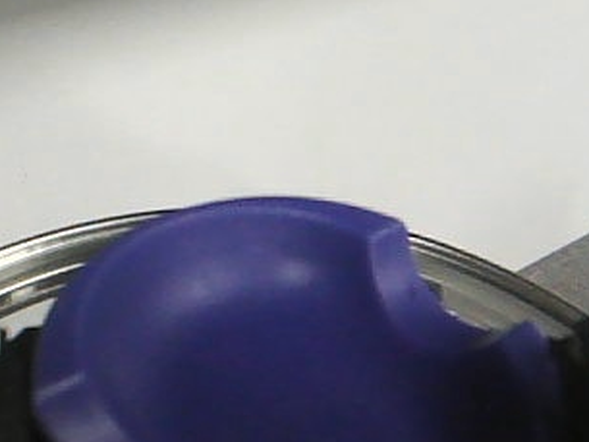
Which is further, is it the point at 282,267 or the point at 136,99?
the point at 136,99

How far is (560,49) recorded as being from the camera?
1.902 ft

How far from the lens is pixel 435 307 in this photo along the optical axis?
111mm

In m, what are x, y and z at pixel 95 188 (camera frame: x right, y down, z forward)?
(-0.091, -0.015, 0.435)

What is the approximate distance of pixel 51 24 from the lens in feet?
1.286

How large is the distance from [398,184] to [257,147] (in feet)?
0.345

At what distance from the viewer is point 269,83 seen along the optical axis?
1.536 feet

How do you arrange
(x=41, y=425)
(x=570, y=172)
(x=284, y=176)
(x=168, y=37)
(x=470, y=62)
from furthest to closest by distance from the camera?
(x=570, y=172) > (x=470, y=62) > (x=284, y=176) > (x=168, y=37) > (x=41, y=425)

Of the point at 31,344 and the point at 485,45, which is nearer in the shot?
the point at 31,344

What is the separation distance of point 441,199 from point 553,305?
0.340 metres

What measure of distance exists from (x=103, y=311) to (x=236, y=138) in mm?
367

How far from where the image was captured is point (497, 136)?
579 millimetres

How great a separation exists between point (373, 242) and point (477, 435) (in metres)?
0.025

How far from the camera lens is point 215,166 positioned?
1.542ft

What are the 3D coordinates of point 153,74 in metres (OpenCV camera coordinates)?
(-0.065, -0.067, 0.430)

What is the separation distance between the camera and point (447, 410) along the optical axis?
104 mm

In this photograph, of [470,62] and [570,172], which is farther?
[570,172]

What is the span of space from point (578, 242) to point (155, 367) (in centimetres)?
59.6

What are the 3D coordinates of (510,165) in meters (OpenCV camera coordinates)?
(0.137, -0.035, 0.598)

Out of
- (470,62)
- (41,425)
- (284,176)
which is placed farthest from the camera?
(470,62)

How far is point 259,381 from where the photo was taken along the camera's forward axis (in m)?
0.107

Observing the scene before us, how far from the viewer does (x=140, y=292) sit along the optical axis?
0.359ft
